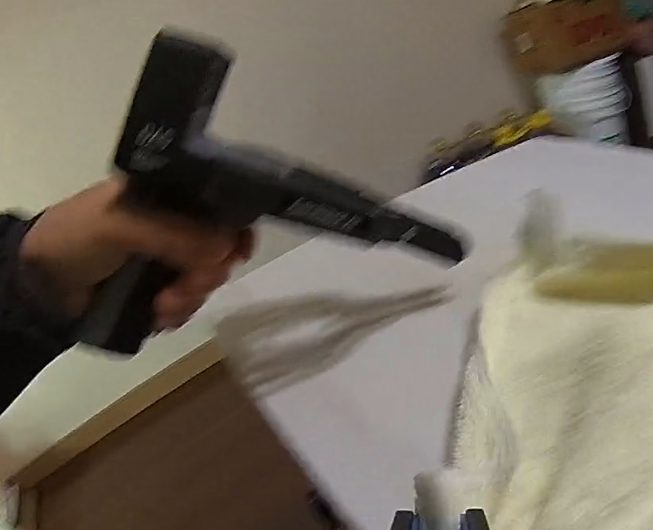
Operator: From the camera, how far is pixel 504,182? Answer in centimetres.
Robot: 51.0 centimetres, roughly.
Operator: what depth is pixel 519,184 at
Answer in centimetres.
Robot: Roughly 49.7 centimetres.
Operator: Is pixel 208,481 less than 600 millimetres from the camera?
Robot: no
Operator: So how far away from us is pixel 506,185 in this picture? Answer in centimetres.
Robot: Pixel 506,185 sits about 50.3 centimetres away.
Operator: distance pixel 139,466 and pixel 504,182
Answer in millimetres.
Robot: 1521 millimetres
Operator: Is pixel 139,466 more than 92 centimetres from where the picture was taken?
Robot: yes
